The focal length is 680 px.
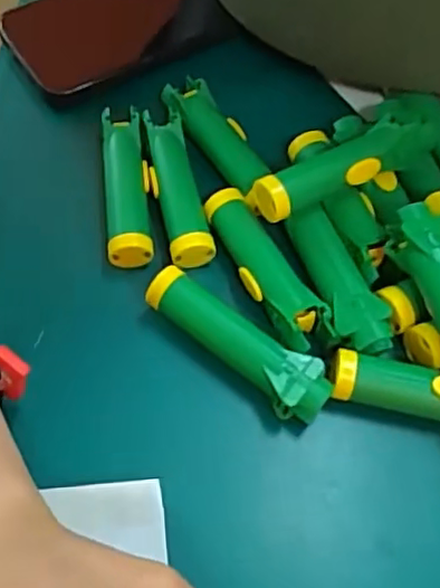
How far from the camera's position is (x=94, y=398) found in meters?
0.302

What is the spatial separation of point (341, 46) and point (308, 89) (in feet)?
0.132

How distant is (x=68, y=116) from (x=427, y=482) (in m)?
0.234

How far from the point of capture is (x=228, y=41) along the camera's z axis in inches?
14.34

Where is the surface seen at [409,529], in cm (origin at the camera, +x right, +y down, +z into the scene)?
(7.0, 8.7, 26.9)

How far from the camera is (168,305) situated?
0.921 feet

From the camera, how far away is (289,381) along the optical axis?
26.1 centimetres

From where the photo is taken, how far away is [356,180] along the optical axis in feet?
0.954

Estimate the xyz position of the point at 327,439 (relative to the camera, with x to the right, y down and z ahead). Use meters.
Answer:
(0.041, 0.057, 0.278)

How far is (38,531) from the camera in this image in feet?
0.671

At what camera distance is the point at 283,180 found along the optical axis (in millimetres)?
287

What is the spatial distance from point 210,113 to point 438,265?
131mm

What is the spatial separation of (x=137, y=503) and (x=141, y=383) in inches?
2.42

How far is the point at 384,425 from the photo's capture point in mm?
278

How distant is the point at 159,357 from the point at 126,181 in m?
0.084

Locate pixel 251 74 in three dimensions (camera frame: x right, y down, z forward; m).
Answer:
(0.017, -0.121, 0.368)

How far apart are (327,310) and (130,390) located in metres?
0.092

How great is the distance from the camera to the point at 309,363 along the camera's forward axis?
0.263 metres
